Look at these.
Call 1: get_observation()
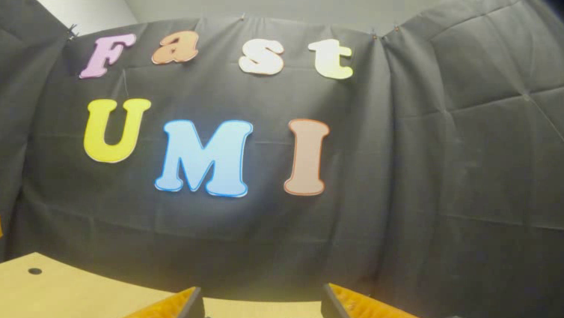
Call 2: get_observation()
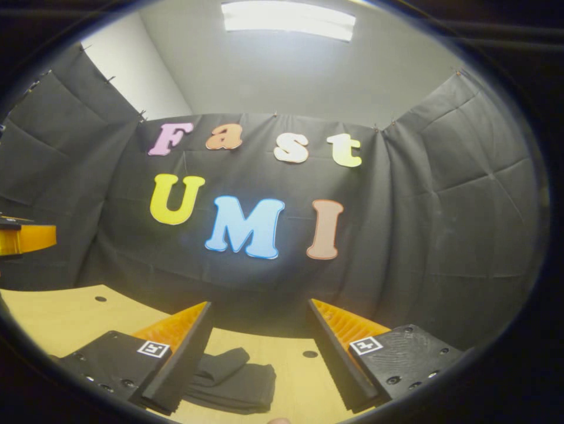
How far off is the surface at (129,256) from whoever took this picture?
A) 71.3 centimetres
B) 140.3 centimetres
A
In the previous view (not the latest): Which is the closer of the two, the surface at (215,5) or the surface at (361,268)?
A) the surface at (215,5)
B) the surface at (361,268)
B
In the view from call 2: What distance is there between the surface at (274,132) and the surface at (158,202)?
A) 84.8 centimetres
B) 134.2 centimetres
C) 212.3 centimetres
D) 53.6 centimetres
A
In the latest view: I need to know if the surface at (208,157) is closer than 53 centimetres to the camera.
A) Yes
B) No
B
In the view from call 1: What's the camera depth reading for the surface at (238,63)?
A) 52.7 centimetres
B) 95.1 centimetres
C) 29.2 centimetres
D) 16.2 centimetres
B
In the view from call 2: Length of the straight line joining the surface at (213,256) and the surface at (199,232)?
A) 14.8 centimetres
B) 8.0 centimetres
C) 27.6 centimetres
A
